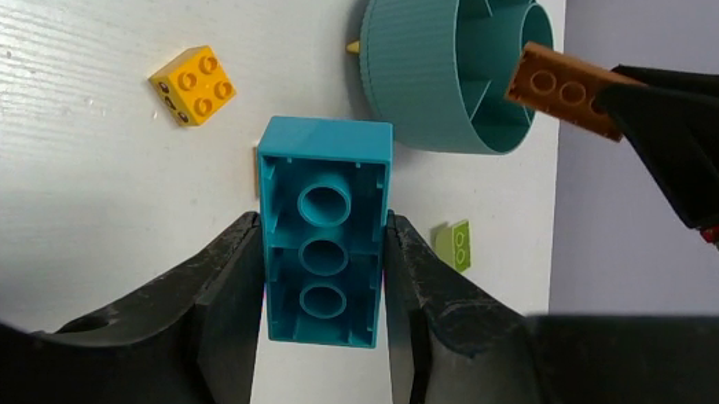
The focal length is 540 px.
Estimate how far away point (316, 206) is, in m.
0.136
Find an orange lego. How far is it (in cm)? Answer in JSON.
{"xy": [554, 84], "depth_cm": 27.6}
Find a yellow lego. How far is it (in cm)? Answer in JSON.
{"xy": [194, 85], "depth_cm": 28.0}
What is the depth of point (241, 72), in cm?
32.9
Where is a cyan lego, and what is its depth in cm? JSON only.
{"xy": [325, 168], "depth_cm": 13.4}
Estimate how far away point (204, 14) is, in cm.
30.7
